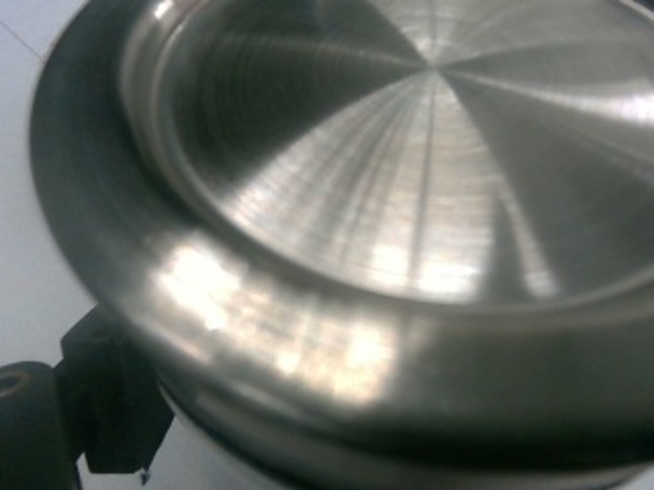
- I need to know which of the spot at column 62, row 21 and the spot at column 15, row 101 is farther from the camera. Reply in plain English.
- I think the spot at column 62, row 21.
- Estimate depth: the spot at column 31, row 231. I need it in mm. Roughly is fine. Reply in plain English.
- I'd estimate 168 mm.
- How far from the camera would you say the spot at column 23, row 62 is (mm)? Roughly is fine. Reply in plain English.
- Estimated at 228 mm.
- How far off is the spot at column 99, row 419 from whoever took this picture (mm)? Roughly is fine. Reply in plain English.
- Maybe 67 mm.
- Tell me how far into the scene the spot at column 29, row 250 sits, measured from the camera. I need it in mm. Roughly is fine. Reply in plain English.
- Around 163 mm.
- Give me the range from the camera to the spot at column 156, row 393. I need it in mm. Roughly is fine. Reply in plain English.
- Close to 75 mm.
- How far is it from the spot at column 99, row 419 over to the spot at column 29, row 250 (mm)? Roughly is fine. Reply in plain English.
- That's roughly 123 mm.
